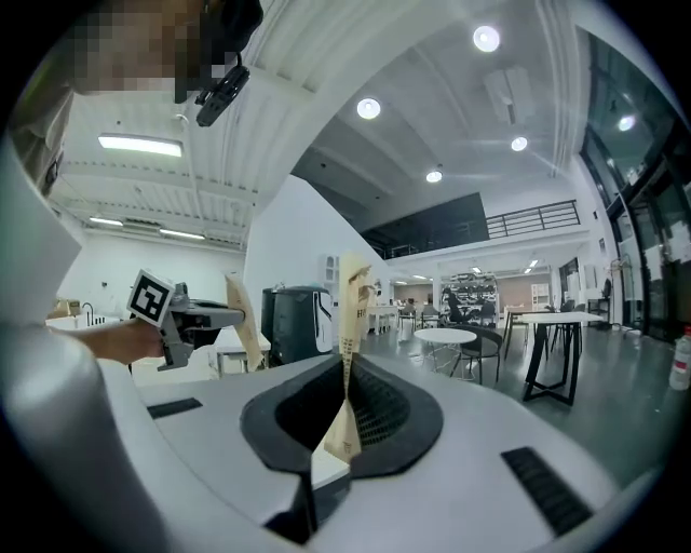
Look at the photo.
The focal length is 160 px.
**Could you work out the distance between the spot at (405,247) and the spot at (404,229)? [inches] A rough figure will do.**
53in.

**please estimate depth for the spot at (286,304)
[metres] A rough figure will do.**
1.83m.

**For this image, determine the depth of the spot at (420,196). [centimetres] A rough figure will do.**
645cm.

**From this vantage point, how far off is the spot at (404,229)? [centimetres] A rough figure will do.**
867cm.

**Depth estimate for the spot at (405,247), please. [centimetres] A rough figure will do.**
799cm.

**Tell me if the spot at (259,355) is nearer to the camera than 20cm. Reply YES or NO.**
NO.

